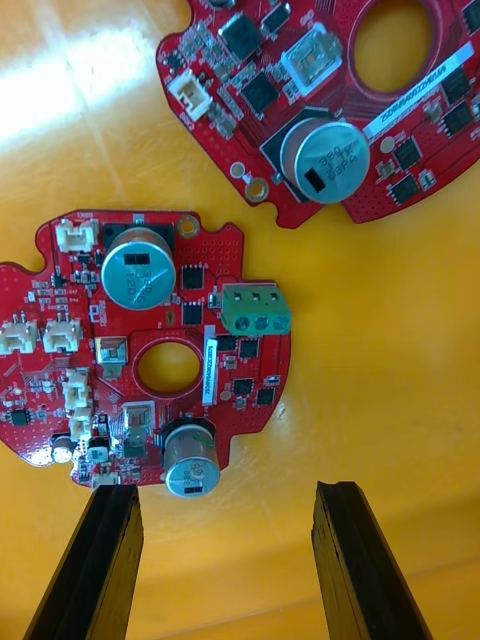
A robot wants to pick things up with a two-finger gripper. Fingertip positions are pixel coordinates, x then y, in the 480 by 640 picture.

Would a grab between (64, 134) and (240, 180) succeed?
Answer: No

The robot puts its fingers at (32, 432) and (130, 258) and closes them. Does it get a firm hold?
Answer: No

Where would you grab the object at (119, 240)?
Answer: [[57, 243], [216, 272]]

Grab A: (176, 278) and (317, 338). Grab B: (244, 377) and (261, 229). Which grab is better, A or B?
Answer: B

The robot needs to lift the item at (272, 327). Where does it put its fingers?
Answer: [[248, 357], [257, 257]]

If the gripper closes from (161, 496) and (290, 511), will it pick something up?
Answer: No

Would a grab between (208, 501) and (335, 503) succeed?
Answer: No

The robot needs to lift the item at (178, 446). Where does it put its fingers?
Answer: [[128, 451], [248, 438]]

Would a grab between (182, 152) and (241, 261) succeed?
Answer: No

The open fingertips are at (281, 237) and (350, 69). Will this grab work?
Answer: Yes

